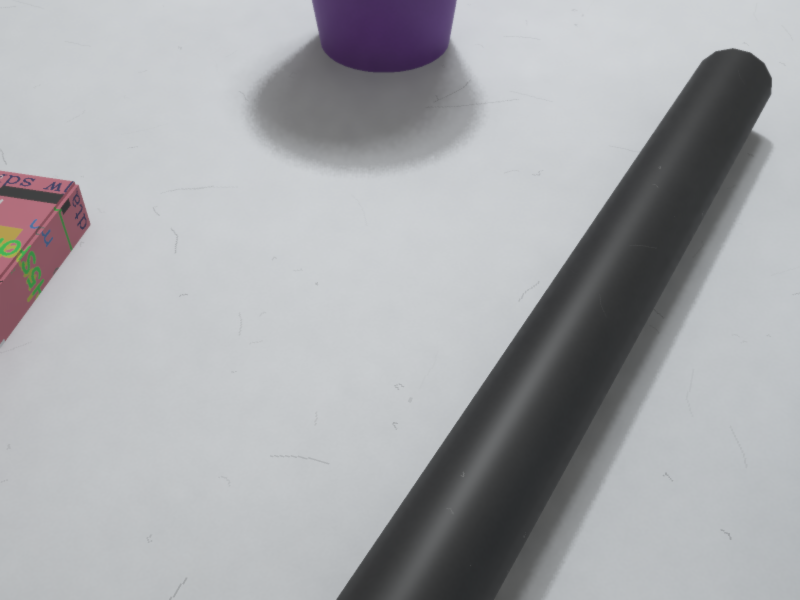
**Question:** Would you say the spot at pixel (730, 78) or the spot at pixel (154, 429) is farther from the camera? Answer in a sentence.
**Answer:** It would be the spot at pixel (730, 78).

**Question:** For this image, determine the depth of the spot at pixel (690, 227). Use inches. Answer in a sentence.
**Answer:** The spot at pixel (690, 227) sits about 9.6 inches away.

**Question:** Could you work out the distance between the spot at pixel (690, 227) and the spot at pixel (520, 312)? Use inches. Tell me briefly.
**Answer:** About 2.0 inches.

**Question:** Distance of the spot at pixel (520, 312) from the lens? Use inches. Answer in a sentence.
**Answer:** It's roughly 9.7 inches from the lens.

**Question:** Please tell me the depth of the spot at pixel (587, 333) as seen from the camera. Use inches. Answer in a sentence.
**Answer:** It's about 8.2 inches away.

